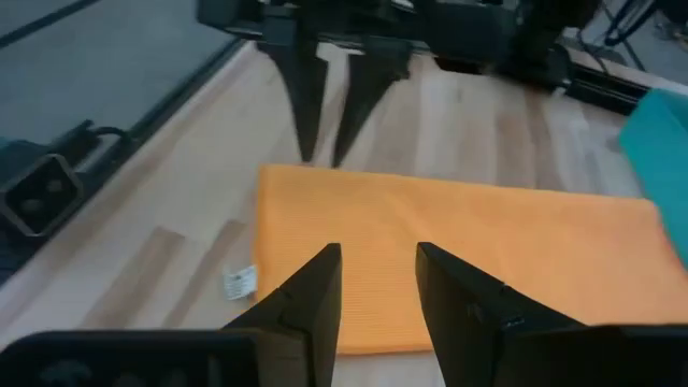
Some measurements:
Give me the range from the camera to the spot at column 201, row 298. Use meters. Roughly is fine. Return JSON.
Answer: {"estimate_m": 0.23}
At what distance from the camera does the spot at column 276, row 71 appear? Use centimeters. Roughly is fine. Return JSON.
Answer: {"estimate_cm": 41}
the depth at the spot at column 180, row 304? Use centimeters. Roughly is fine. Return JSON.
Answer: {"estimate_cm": 22}
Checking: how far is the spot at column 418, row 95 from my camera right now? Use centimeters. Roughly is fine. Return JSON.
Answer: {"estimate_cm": 43}
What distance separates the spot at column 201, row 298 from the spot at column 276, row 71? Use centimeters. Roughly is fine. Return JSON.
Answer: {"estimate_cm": 28}
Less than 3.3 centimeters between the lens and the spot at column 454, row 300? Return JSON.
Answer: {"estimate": false}
